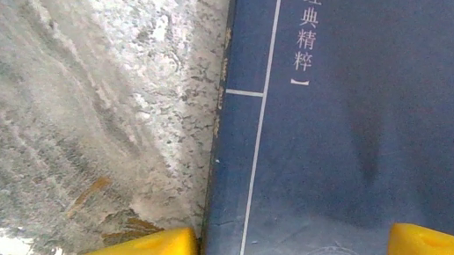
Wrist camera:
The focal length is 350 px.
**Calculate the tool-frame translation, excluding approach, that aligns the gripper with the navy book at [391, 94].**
1.1 inches to the right and 1.4 inches up

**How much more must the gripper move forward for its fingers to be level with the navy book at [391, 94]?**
About 0.6 inches

